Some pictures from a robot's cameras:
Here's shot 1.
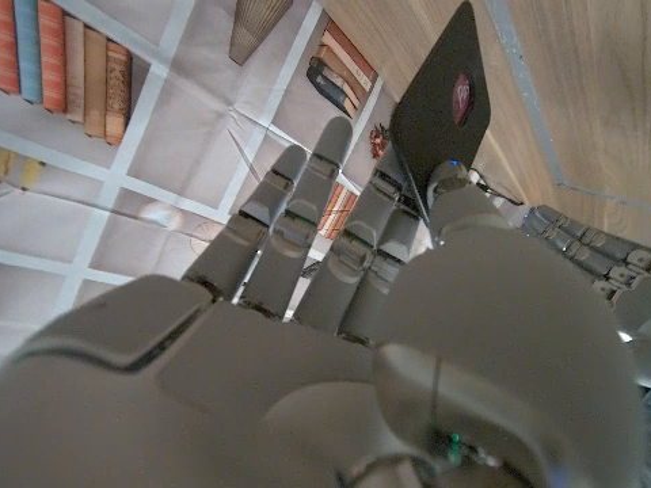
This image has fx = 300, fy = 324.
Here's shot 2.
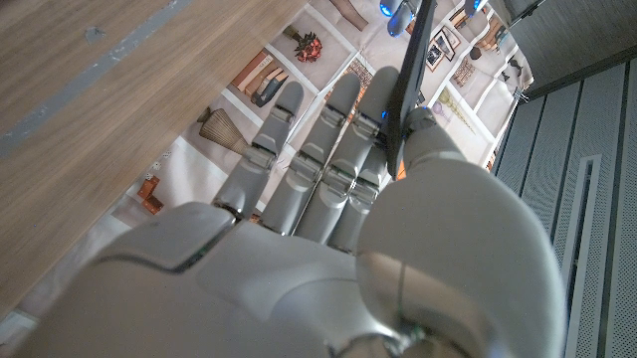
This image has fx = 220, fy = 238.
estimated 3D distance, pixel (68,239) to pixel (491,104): 49 inches
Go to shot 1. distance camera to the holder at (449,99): 5 inches
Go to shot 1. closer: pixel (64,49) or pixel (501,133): pixel (64,49)
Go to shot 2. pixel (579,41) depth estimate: 55 inches
